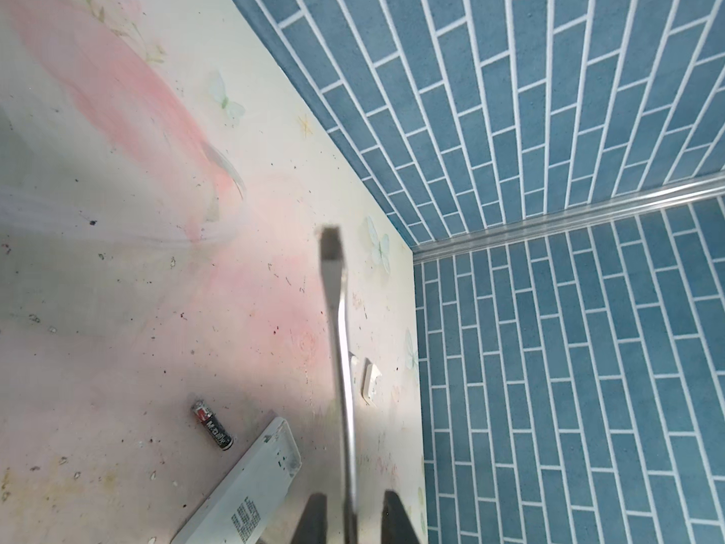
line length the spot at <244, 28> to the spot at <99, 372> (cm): 36.0
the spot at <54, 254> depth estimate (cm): 18.3
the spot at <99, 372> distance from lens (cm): 18.8
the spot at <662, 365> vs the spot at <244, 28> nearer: spot at <244, 28>
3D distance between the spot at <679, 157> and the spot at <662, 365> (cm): 34.5
